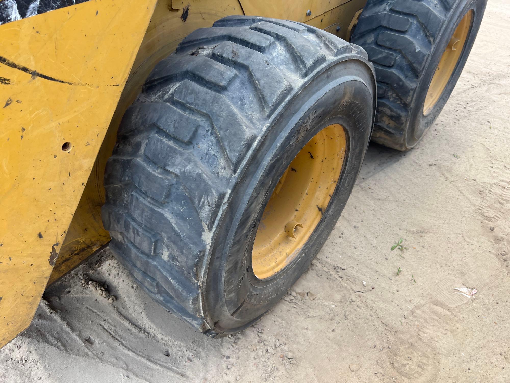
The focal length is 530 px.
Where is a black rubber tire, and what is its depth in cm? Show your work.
Pixel: (227, 161)
Endpoints: (156, 299), (301, 26)
Span in the image = sqrt((301 - 156)^2 + (299 - 26)^2) = 309 px
Real span: about 80.0 cm
Distance = focal length * real span / span in the image = 530 * 80.0 / 309 = 137.2 cm
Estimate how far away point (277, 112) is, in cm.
131.8
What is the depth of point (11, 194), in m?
1.094
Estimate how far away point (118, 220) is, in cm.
142.0
